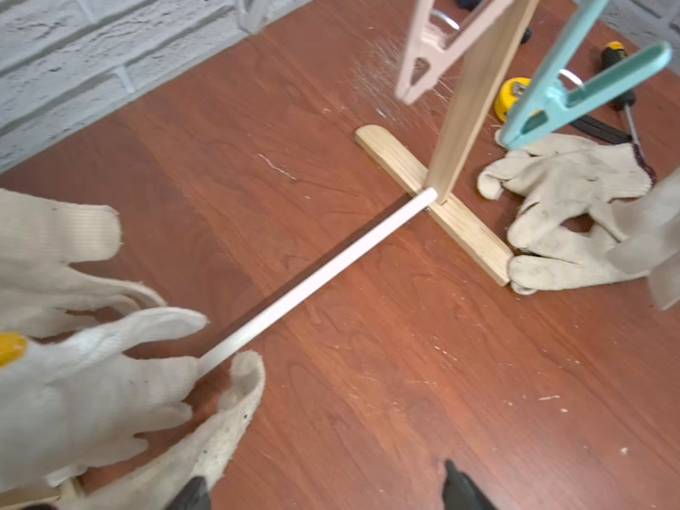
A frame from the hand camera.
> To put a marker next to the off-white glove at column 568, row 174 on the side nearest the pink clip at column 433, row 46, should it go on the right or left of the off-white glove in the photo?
Left.
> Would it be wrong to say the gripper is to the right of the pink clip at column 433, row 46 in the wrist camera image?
Yes.
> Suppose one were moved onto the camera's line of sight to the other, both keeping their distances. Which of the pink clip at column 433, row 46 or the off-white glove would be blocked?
The off-white glove.
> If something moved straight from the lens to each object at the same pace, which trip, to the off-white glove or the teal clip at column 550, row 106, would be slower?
The off-white glove.
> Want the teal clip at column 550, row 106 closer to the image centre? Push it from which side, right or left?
Right.
